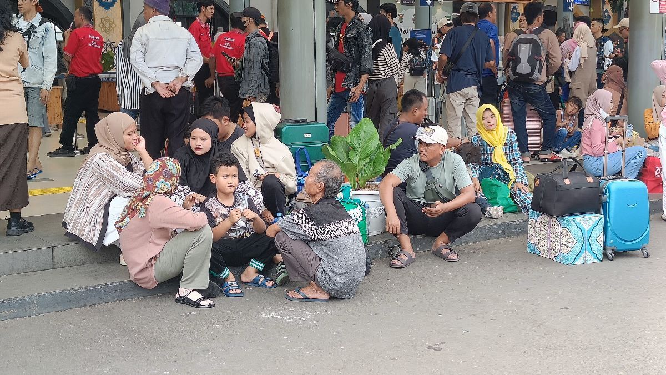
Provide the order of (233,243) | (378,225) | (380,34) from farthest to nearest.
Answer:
(380,34)
(378,225)
(233,243)

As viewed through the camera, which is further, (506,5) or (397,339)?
(506,5)

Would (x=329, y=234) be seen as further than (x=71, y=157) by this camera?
No

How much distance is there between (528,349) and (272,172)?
2.70 metres

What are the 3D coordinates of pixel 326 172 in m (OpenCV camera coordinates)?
(-0.04, -0.10, 4.84)

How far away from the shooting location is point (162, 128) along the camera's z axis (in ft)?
21.6

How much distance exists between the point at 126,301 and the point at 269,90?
4217 millimetres

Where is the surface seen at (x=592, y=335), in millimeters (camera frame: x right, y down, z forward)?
(1438, 821, 4207)

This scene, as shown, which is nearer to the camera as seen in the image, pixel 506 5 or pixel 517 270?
pixel 517 270

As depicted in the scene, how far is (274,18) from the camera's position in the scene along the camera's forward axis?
18.5 m

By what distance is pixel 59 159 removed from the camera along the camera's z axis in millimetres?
9172

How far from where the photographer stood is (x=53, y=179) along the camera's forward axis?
25.5ft

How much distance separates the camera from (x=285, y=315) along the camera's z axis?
4586 millimetres

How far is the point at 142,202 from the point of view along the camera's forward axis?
186 inches

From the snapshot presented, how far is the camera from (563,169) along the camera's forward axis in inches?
226

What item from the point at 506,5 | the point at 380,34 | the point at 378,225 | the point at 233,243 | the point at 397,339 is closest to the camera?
the point at 397,339

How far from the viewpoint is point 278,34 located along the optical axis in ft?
23.6

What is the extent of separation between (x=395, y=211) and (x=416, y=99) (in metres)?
1.35

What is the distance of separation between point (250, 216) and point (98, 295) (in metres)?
1.07

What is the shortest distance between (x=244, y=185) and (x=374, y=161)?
138 cm

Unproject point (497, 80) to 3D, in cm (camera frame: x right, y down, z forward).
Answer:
(218, -143, 1010)

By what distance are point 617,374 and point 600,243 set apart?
2.34 metres

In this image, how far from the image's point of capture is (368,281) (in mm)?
5352
